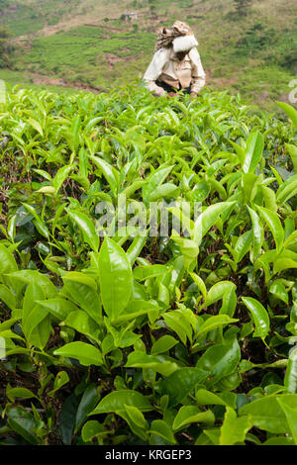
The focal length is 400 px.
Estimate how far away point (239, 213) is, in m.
1.327
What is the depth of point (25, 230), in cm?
139.1
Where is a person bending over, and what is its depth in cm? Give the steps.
Pixel: (175, 62)
Edges: (171, 95), (180, 21)
Apparent size = √((180 - 171)² + (95 - 21)²) = 75 px
Actual size ≈ 67.2 cm
Distance from the camera = focal length × actual size / apparent size = 400 × 67.2 / 75 = 358.4 cm
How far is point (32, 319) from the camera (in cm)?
113.8
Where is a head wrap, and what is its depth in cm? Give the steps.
Pixel: (171, 35)
Edges: (154, 46), (188, 25)
Apparent size = √((188 - 154)² + (46 - 25)²) = 40 px
Actual size ≈ 35.7 cm
Distance from the camera = focal length × actual size / apparent size = 400 × 35.7 / 40 = 357.0 cm
